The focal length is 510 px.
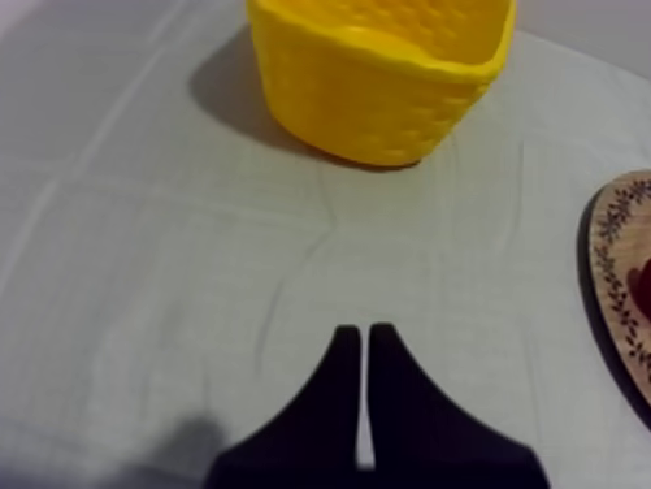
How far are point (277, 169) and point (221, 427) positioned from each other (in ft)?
0.66

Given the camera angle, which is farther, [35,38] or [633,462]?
[35,38]

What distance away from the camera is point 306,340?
0.29 meters

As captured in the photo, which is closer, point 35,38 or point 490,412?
point 490,412

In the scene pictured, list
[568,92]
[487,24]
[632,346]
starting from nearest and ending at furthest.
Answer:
[632,346], [487,24], [568,92]

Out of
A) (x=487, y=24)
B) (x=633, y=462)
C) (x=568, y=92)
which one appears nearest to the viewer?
(x=633, y=462)

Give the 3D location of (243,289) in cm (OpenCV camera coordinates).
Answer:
(-5.1, 2.8, 31.2)

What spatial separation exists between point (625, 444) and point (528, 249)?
6.59 inches

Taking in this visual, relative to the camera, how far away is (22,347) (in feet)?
0.86

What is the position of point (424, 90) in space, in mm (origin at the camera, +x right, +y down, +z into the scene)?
(64, -101, 315)

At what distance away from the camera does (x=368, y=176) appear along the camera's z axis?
39.2 cm

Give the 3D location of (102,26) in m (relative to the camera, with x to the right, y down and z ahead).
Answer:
(-0.252, -0.241, 0.482)

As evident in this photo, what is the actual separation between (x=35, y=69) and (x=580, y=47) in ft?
2.23

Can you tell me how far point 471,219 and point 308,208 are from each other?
12.6 cm

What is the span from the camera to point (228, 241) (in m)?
0.33

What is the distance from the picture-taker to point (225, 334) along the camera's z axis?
0.954 feet

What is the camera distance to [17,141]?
365 millimetres

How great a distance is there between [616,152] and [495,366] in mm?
325

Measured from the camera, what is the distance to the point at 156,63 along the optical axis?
1.469 ft

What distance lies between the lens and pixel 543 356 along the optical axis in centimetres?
30.7

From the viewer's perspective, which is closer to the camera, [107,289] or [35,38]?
[107,289]

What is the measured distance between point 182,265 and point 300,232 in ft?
0.28

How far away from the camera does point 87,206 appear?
335mm
